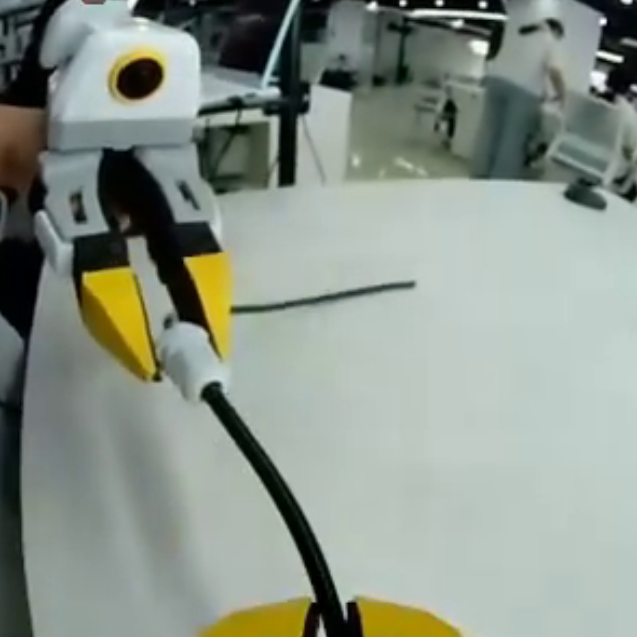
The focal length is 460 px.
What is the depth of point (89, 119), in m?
0.172
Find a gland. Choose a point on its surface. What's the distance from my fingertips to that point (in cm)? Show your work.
Where the fingertips would meet: at (325, 586), depth ≈ 12.5 cm
Gland: at (184, 363), depth ≈ 16.4 cm
Forward = object depth − fingertip depth = 16.4 − 12.5 = 3.9 cm
Right of the fingertips ≈ -5.1 cm
Down from the fingertips ≈ -6.7 cm
Straight-line distance = √(forward² + right² + down²) = √(3.9² + (-5.1)² + (-6.7)²) = 9.3 cm
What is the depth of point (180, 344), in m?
0.169
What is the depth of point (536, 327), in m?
0.396
